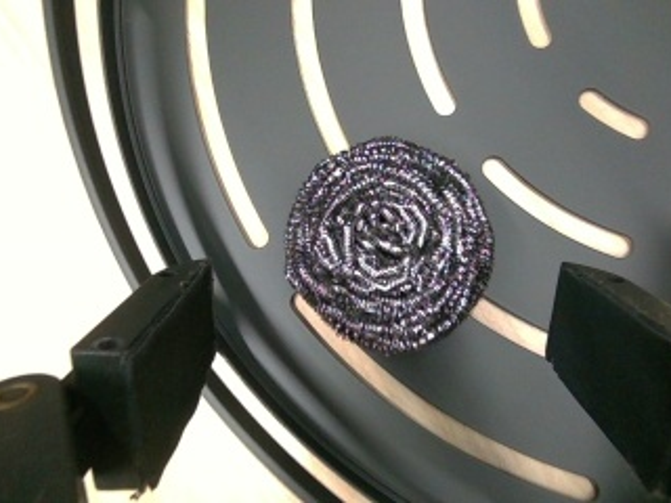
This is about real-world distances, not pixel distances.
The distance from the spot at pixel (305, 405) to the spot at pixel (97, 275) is 4 inches.
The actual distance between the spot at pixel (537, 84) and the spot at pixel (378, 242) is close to 4 inches.
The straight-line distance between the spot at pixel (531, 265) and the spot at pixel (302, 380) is 4 inches.
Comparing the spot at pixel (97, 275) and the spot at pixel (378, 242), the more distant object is the spot at pixel (97, 275).
